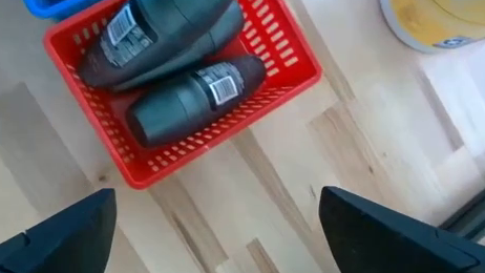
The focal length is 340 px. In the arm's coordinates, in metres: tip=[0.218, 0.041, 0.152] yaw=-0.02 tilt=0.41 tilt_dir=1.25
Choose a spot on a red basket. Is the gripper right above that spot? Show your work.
Red basket: pixel (271, 39)
Spot straight below the gripper: (181, 178)
Error right in the image ≈ 0.066 m
Error up in the image ≈ 0.105 m
Image right, in the arm's axes = (cos(yaw), sin(yaw)) = (cos(-0.02), sin(-0.02)) = (1.000, -0.020)
Image up, in the arm's axes = (-sin(yaw), cos(yaw)) = (0.020, 1.000)
Move = error right × image right + error up × image up = 0.066 × (1.000, -0.020) + 0.105 × (0.020, 1.000) = (0.068, 0.104) m
Goal = tip + move = (0.218, 0.041) + (0.068, 0.104) = (0.286, 0.145) m
Distance to move = √(0.068² + 0.104²) = 0.124 m
Lined up (within 0.02 m)? 0.124 ≥ 0.02, so no
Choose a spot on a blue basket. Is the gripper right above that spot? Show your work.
Blue basket: pixel (59, 6)
Spot straight below the gripper: (181, 178)
Error right in the image ≈ -0.079 m
Error up in the image ≈ 0.107 m
Image right, in the arm's axes = (cos(yaw), sin(yaw)) = (cos(-0.02), sin(-0.02)) = (1.000, -0.020)
Image up, in the arm's axes = (-sin(yaw), cos(yaw)) = (0.020, 1.000)
Move = error right × image right + error up × image up = -0.079 × (1.000, -0.020) + 0.107 × (0.020, 1.000) = (-0.077, 0.109) m
Goal = tip + move = (0.218, 0.041) + (-0.077, 0.109) = (0.141, 0.150) m
Distance to move = √((-0.077)² + 0.109²) = 0.133 m
Lined up (within 0.02 m)? 0.133 ≥ 0.02, so no
